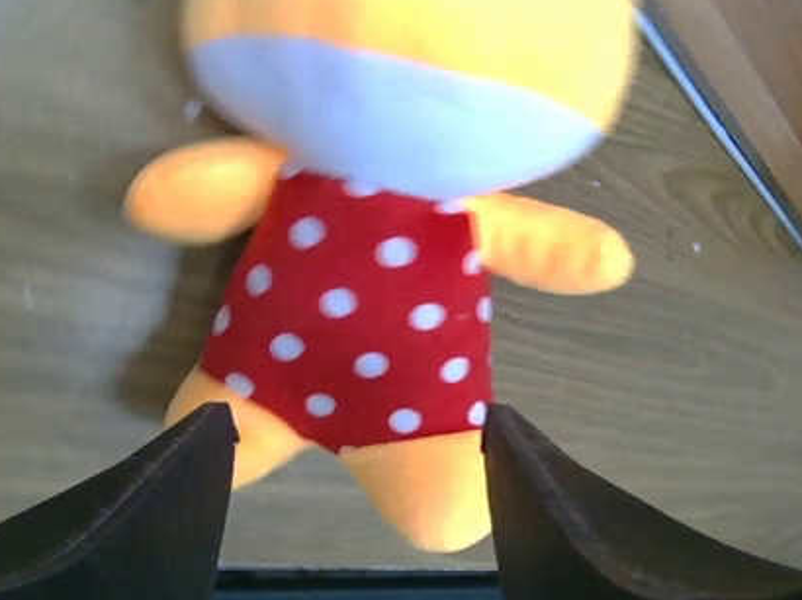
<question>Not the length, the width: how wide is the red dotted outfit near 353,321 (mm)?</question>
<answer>Probably around 74 millimeters.</answer>
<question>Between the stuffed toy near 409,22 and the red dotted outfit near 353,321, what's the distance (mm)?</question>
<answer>~75 millimeters</answer>
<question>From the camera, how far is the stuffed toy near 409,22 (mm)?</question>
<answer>Its depth is about 157 millimeters.</answer>
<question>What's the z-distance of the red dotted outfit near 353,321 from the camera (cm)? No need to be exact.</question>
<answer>Its depth is about 20 centimeters.</answer>
